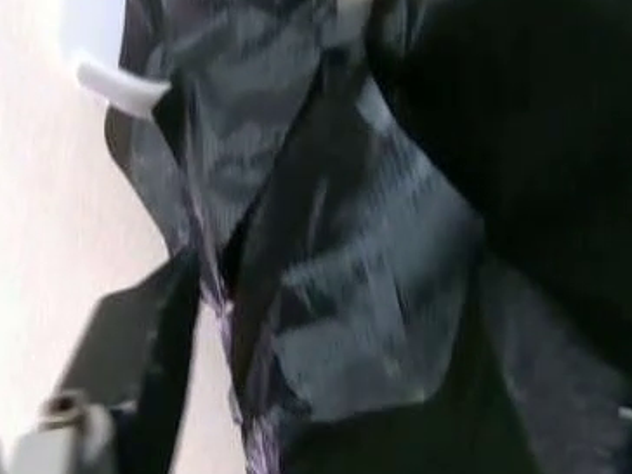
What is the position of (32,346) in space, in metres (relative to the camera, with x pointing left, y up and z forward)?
(0.119, -0.034, 0.227)

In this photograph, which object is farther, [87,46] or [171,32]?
[87,46]

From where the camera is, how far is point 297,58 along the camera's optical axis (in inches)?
3.72

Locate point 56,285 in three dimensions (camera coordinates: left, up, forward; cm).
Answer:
(10.0, -1.4, 21.1)

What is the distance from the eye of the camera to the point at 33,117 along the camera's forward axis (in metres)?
0.19

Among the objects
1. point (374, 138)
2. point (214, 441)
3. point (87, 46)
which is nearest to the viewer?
point (374, 138)

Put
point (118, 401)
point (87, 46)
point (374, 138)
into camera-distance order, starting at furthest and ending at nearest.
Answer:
point (87, 46), point (374, 138), point (118, 401)

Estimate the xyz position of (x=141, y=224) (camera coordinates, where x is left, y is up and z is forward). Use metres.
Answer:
(0.060, 0.003, 0.192)

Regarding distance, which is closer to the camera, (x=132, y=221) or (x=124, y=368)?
(x=124, y=368)

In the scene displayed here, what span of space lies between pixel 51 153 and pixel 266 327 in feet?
0.41

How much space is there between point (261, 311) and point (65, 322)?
5.90 inches

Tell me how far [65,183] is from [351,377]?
0.14 metres

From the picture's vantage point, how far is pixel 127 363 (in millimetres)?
76

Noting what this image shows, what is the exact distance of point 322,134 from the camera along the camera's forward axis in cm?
9.4

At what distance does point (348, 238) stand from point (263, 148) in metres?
0.02

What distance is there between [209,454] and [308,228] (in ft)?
0.50

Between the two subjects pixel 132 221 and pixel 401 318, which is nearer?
pixel 401 318

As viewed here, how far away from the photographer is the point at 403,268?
9.3 cm

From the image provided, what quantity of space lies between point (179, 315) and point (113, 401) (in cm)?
2.4

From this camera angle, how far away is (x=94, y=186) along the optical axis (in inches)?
7.51

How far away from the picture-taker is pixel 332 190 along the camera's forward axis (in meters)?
0.09

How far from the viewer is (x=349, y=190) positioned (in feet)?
0.31

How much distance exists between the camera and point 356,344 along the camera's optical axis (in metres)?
0.10
